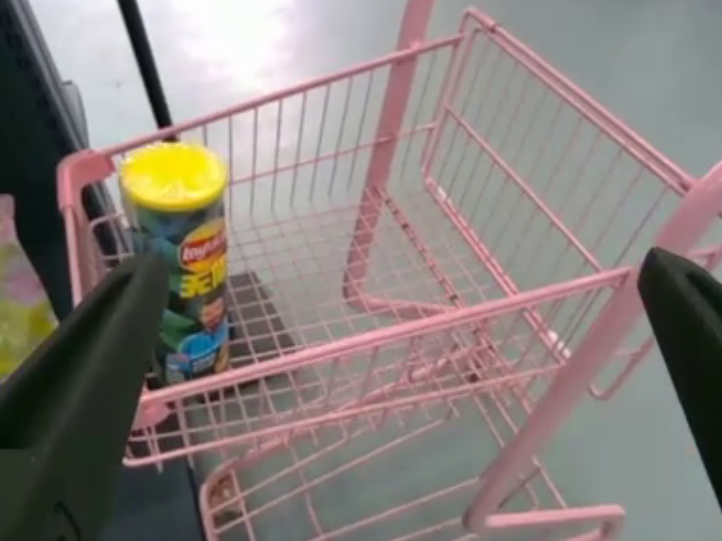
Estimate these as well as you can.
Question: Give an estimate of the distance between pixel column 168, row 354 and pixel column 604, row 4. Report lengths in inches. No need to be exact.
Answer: Roughly 102 inches.

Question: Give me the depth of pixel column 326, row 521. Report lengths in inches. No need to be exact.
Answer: Roughly 41 inches.

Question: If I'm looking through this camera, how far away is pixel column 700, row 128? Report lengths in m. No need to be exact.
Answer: Roughly 1.96 meters.

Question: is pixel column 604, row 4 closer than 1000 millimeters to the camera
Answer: No.

